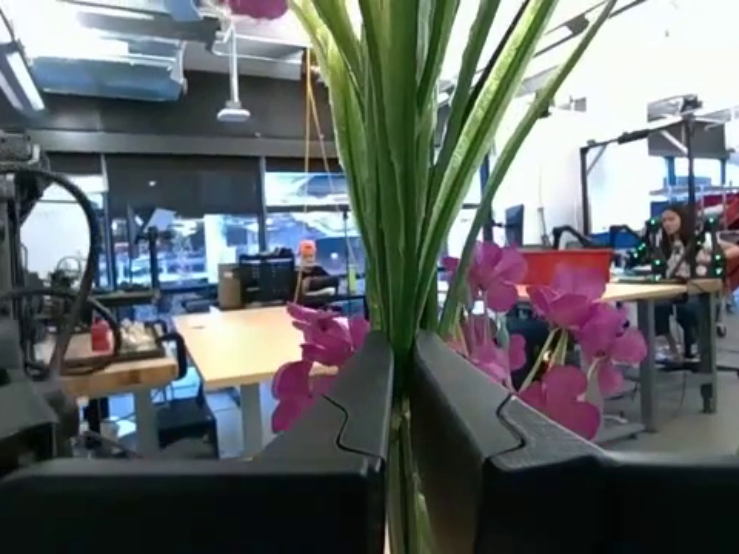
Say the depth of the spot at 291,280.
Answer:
418.6 centimeters.
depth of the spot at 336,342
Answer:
19.0 centimeters.
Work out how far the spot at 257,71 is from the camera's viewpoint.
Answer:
468.6 centimeters.
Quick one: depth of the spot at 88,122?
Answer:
416.4 centimeters.
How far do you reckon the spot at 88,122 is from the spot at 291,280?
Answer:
220.4 centimeters.
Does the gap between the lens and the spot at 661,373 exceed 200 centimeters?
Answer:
Yes.
